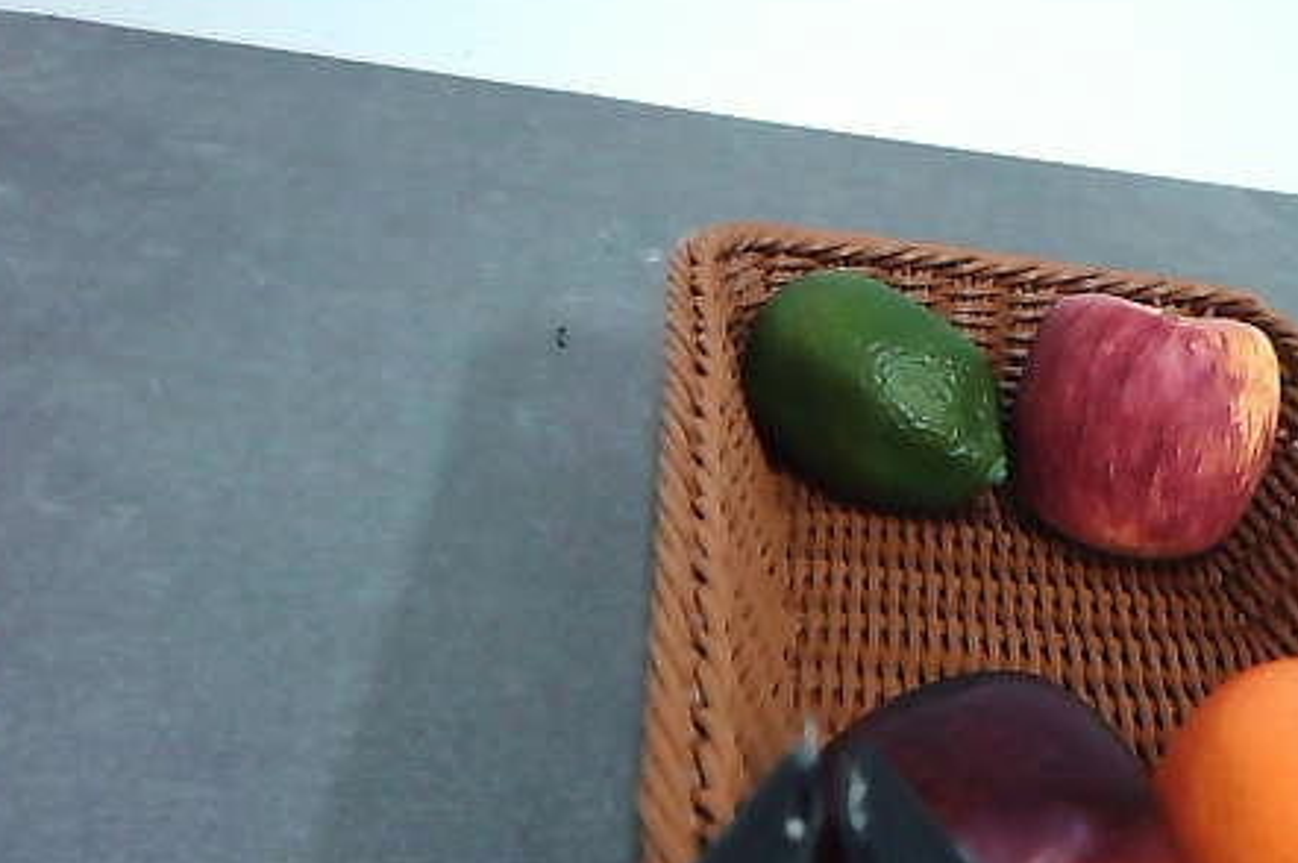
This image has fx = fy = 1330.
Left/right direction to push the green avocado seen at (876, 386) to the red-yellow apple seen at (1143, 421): right.
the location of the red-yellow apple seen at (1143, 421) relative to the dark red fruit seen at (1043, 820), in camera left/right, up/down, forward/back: 46 millimetres to the right, 67 millimetres up and 135 millimetres forward
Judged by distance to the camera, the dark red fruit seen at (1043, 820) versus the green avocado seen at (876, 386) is closer.
